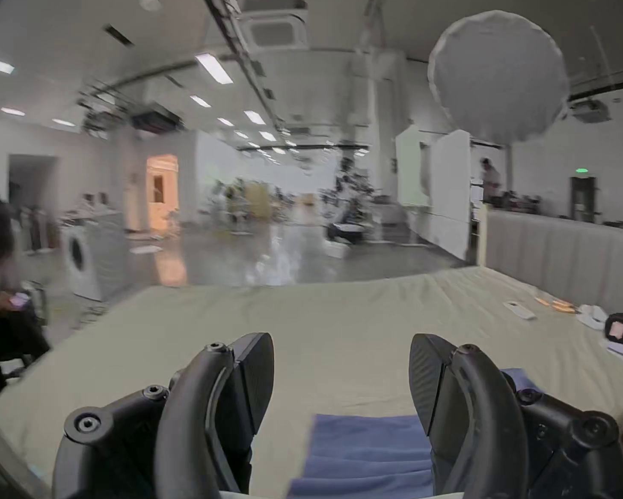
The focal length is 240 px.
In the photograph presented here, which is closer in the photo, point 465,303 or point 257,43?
point 465,303

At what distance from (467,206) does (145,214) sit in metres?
8.156

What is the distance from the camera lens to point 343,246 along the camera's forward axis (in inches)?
138.15

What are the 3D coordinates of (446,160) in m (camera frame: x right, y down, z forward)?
(1.948, -1.276, 2.998)

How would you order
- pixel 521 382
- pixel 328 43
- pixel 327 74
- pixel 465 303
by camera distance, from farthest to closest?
pixel 327 74
pixel 328 43
pixel 465 303
pixel 521 382

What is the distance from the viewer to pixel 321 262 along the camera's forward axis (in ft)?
11.129

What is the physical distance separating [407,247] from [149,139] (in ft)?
25.974

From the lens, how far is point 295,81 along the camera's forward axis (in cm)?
663.3

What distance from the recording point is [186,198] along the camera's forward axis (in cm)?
657.9

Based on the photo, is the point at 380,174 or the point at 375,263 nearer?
the point at 375,263

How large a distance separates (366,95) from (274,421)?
7919 mm

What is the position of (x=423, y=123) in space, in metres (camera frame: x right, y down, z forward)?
(3.095, -3.555, 5.736)

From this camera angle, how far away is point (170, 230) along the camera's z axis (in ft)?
20.283

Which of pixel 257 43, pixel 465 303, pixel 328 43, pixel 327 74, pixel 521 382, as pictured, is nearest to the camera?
pixel 521 382

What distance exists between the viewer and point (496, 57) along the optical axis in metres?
0.727

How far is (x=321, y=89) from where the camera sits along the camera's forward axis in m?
6.645

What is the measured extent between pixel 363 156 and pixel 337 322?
23.420 ft

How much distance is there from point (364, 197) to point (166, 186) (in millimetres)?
5865

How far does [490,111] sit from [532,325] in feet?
3.923

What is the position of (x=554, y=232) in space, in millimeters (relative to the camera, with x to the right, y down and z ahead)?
(1041, -47, 692)

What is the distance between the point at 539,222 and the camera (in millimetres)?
776

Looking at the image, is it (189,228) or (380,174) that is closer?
(380,174)

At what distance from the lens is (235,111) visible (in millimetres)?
6773
